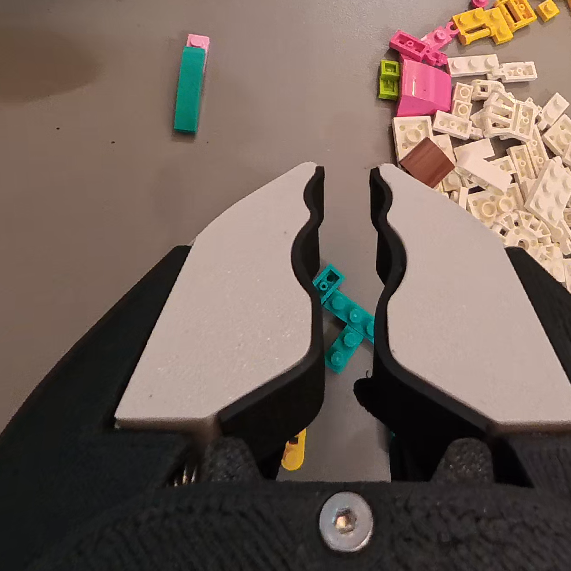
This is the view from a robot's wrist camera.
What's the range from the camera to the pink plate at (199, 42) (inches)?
6.9 in
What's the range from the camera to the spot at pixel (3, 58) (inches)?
7.0 in
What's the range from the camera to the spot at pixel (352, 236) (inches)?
7.1 in
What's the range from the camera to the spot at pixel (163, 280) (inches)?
3.6 in
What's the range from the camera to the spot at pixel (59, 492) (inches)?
2.6 in
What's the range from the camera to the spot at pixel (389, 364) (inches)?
2.9 in
